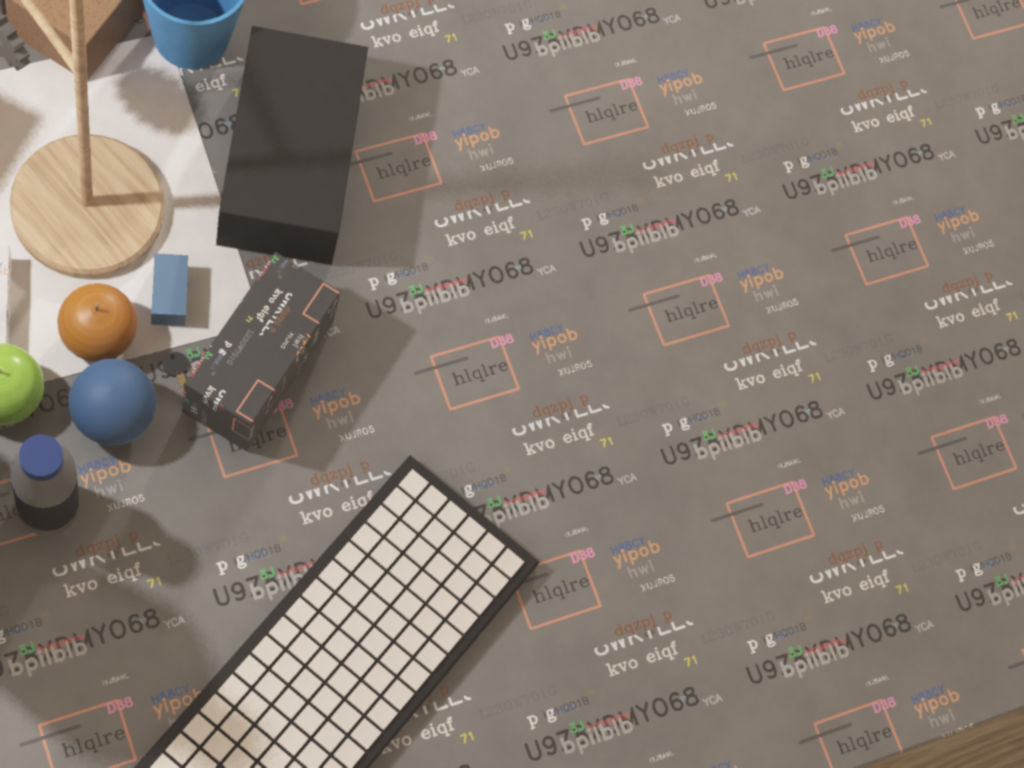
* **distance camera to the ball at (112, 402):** 1.61 metres
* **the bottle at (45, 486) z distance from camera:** 1.53 metres
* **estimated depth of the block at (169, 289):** 1.68 metres
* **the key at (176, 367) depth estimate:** 1.69 metres
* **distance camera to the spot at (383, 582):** 1.64 metres
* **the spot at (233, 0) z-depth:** 1.74 metres
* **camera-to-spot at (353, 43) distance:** 1.80 metres
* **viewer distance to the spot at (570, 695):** 1.66 metres
